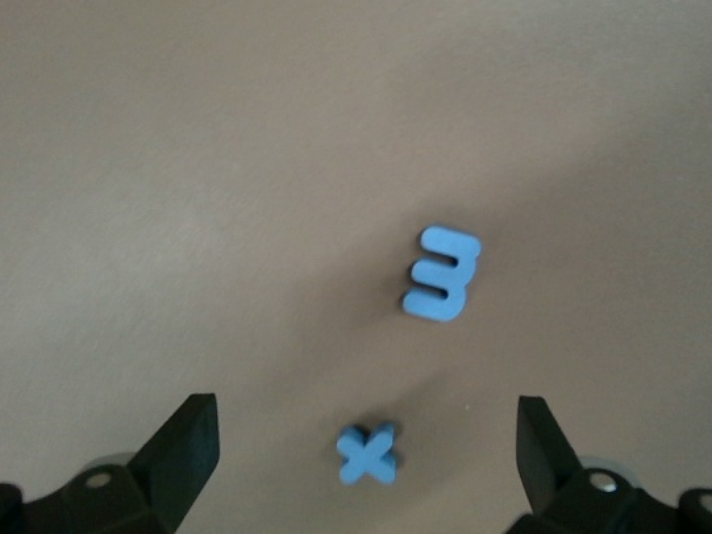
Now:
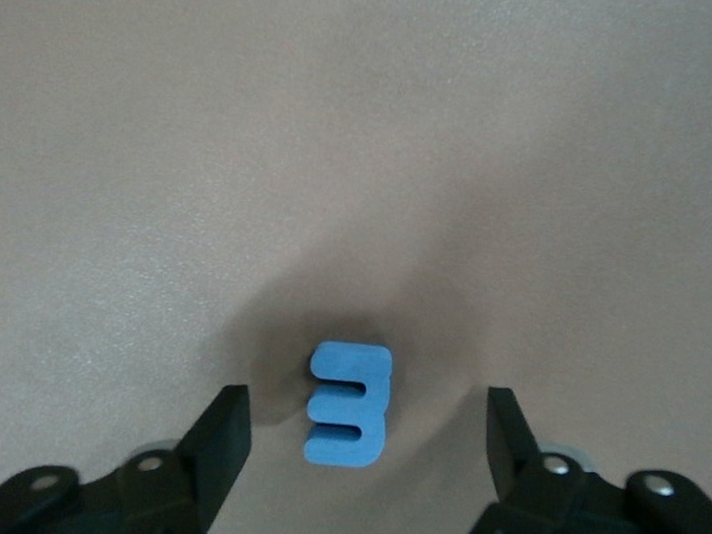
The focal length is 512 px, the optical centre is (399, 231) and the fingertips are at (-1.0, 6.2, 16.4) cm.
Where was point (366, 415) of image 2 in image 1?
[454, 282]
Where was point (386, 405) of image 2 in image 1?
[470, 278]
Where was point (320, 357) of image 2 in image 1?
[428, 234]
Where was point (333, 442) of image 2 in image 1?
[425, 299]
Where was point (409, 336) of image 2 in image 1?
[494, 232]
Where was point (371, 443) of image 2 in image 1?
[454, 304]
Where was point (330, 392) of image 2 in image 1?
[431, 261]
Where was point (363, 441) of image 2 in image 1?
[448, 301]
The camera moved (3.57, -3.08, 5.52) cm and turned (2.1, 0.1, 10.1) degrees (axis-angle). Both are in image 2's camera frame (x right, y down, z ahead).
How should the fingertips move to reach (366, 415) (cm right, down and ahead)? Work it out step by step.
In image 1: (454, 282)
Lens distortion: small
Without the rotation = (454, 282) rotated by (-2.1, -0.1, -10.1) degrees = (463, 291)
Disparity in y = 291 − 415 = -124 px
Pixels from centre = 291 − 231 = 60 px
Depth = (focal length × move down − pixels from centre × move ahead) ÷ disparity = (512 × (-3.08) − 60 × 5.52) ÷ (-124) = (-1576.96 − 331.2) ÷ (-124) = -1908.16 ÷ (-124) = 15.4 cm
Right of the camera = (x − centre x) × depth ÷ focal length = (366 − 399) × 15.4 ÷ 512 = -1.0 cm
Down from the camera = (y − centre y) × depth ÷ focal length = (415 − 231) × 15.4 ÷ 512 = 5.5 cm
From the fingertips = (right, down, depth) − fingertips = (-1.0, 5.5, 15.4) − (-1.0, 6.2, 16.4) = (0.0, -0.7, -1.0) cm
Between the fingers? yes
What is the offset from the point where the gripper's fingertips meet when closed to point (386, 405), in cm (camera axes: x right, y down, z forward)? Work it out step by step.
In image 1: (470, 278)
Lens distortion: small
Without the rotation = (470, 278) rotated by (-2.1, -0.1, -10.1) degrees = (478, 284)
Disparity in y = 284 − 405 = -121 px
Pixels from centre = 284 − 231 = 53 px
Depth = (focal length × move down − pixels from centre × move ahead) ÷ disparity = (512 × (-3.08) − 53 × 5.52) ÷ (-121) = (-1576.96 − 292.56) ÷ (-121) = -1869.52 ÷ (-121) = 15.5 cm
Right of the camera = (x − centre x) × depth ÷ focal length = (386 − 399) × 15.5 ÷ 512 = -0.4 cm
Down from the camera = (y − centre y) × depth ÷ focal length = (405 − 231) × 15.5 ÷ 512 = 5.3 cm
From the fingertips = (right, down, depth) − fingertips = (-0.4, 5.3, 15.5) − (-1.0, 6.2, 16.4) = (0.6, -0.9, -0.9) cm
Between the fingers? yes
